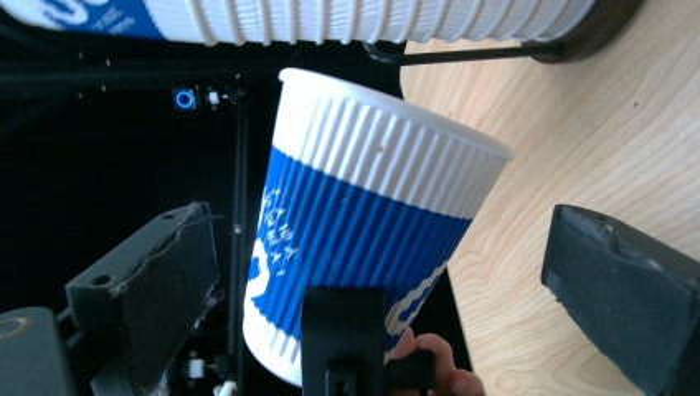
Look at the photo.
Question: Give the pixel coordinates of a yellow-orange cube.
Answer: Not visible.

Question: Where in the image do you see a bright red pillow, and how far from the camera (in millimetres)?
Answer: Not in view.

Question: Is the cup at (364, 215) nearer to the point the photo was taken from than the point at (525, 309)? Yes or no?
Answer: Yes.

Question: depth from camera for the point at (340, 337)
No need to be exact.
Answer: 78 millimeters.

